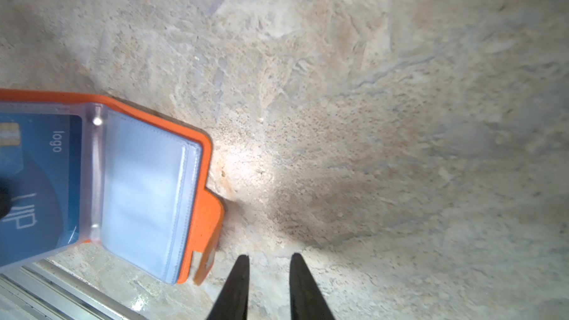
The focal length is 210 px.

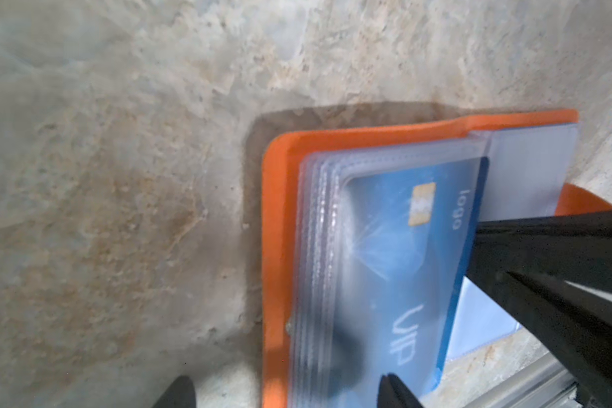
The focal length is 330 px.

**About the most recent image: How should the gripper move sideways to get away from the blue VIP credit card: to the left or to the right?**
Left.

